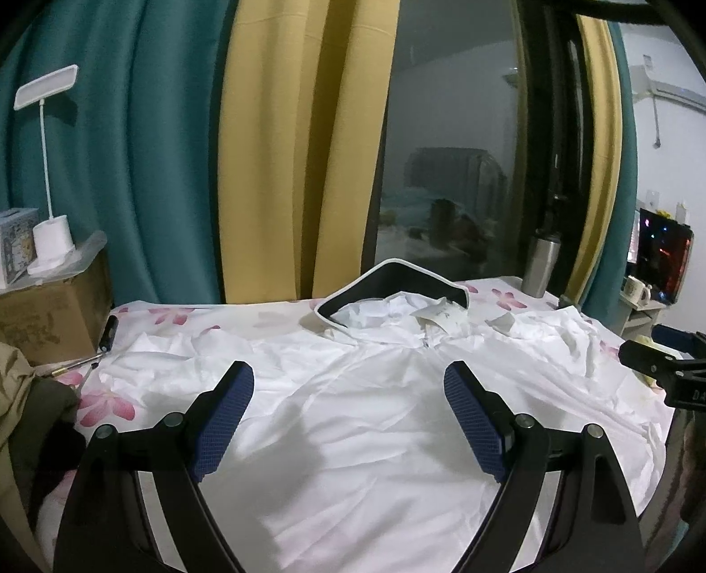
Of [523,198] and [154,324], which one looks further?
[523,198]

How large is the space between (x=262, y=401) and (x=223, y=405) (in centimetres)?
21.2

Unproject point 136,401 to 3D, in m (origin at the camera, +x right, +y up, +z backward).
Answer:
(-0.252, -0.134, -0.223)

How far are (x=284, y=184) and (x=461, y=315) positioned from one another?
13.90 inches

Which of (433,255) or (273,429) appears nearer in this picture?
(273,429)

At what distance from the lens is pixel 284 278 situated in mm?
458

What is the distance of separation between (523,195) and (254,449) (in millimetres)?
1205

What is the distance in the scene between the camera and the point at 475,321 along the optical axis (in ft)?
1.52

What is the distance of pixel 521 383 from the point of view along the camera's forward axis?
29.9 centimetres

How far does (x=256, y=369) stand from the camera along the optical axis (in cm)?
31.0

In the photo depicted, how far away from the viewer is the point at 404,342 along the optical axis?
15.07 inches

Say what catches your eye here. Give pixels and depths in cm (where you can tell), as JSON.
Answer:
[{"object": "white lamp", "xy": [51, 246]}, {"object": "floral cloth", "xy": [174, 315], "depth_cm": 39.0}, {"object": "large white garment", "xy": [375, 398], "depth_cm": 28.9}, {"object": "cardboard box", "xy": [44, 313]}]

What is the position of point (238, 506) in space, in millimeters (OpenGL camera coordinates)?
(-92, -179, -154)

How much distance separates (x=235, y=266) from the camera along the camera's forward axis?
1.381 feet

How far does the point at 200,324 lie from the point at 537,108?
51.71 inches

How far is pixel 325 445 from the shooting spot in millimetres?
226

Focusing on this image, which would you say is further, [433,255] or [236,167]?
[433,255]

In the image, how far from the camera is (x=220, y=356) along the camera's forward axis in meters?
0.31
